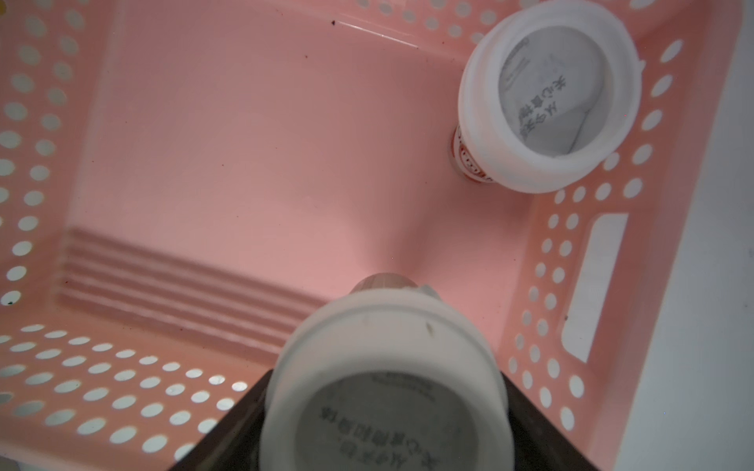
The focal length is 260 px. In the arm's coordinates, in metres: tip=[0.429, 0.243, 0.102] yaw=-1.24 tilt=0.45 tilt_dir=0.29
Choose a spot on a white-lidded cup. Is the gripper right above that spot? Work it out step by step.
White-lidded cup: at (551, 92)
Spot straight below the gripper: (375, 309)
Error right in the picture ≈ 0.075 m
Error up in the picture ≈ 0.108 m
Picture right, in the arm's axes = (cos(yaw), sin(yaw)) = (cos(-1.24), sin(-1.24)) = (0.325, -0.946)
Picture up, in the arm's axes = (-sin(yaw), cos(yaw)) = (0.946, 0.325)
Move = error right × picture right + error up × picture up = 0.075 × (0.325, -0.946) + 0.108 × (0.946, 0.325) = (0.127, -0.036) m
Goal = tip + move = (0.429, 0.243) + (0.127, -0.036) = (0.556, 0.207) m
Length of the move = √(0.127² + (-0.036)²) = 0.132 m
Lined up (within 0.02 m)? 0.132 ≥ 0.02, so no
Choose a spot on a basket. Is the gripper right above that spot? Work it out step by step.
Basket: at (226, 169)
Spot straight below the gripper: (375, 309)
Error right in the picture ≈ -0.105 m
Error up in the picture ≈ 0.091 m
Picture right, in the arm's axes = (cos(yaw), sin(yaw)) = (cos(-1.24), sin(-1.24)) = (0.325, -0.946)
Picture up, in the arm's axes = (-sin(yaw), cos(yaw)) = (0.946, 0.325)
Move = error right × picture right + error up × picture up = -0.105 × (0.325, -0.946) + 0.091 × (0.946, 0.325) = (0.052, 0.129) m
Goal = tip + move = (0.429, 0.243) + (0.052, 0.129) = (0.481, 0.372) m
Length of the move = √(0.052² + 0.129²) = 0.139 m
Lined up (within 0.02 m)? 0.139 ≥ 0.02, so no
